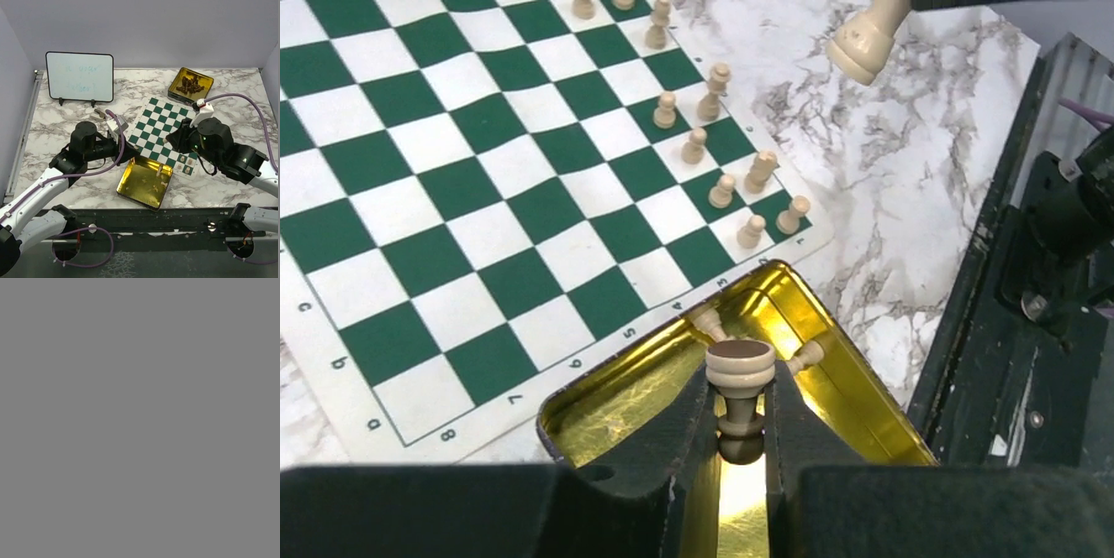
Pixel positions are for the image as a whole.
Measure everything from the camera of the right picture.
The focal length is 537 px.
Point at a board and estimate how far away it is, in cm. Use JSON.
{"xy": [467, 210], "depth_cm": 32.9}
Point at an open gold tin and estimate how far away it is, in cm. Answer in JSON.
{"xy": [615, 410], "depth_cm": 31.3}
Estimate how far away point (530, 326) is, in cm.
31.7
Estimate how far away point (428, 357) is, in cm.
29.3
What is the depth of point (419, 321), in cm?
29.7
